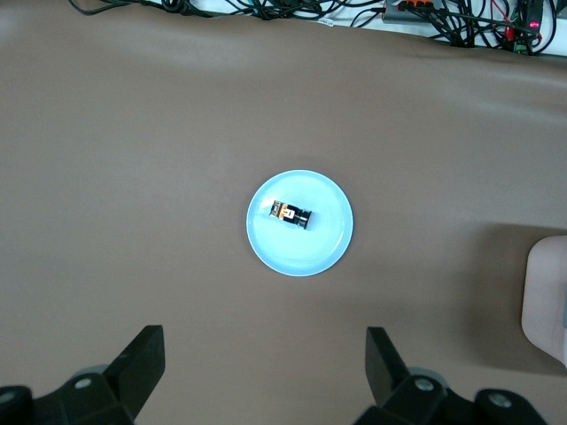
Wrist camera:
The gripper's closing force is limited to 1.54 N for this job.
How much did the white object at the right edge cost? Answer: Can't tell from the photo
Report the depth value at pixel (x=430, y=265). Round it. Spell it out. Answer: Sixty-one centimetres
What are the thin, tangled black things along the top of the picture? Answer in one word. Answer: Cables
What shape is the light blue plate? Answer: Round
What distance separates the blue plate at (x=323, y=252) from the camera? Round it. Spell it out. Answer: Sixty-one centimetres
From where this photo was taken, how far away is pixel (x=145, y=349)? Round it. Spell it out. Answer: Thirteen centimetres
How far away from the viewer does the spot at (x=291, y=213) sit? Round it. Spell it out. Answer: Fifty-eight centimetres
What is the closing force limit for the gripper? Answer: 1.54 N
